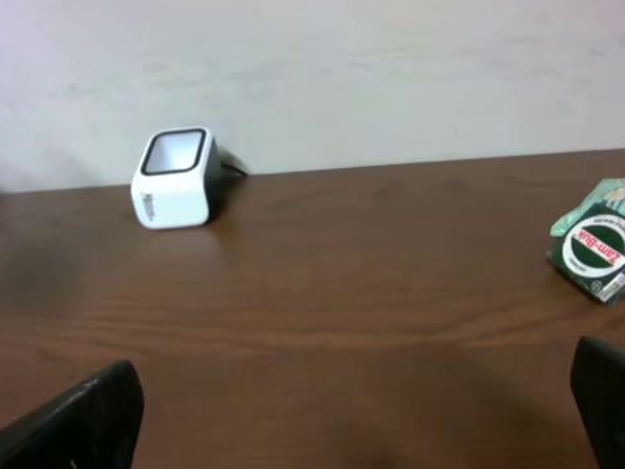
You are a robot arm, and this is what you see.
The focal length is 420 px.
In the left-right direction, how far is the scanner from the fingers?
Answer:
Just about 19.7 centimeters left.
Tell me which way, left or right, the TCP should go for the green pack.
Answer:
Pretty sure it's right.
How far off is the green pack from whoever took this picture?
Answer:
Close to 33.2 centimeters.
How far ahead of your fingertips is the scanner, counting only the way the gripper faces?
Answer:
39.3 centimeters or so.
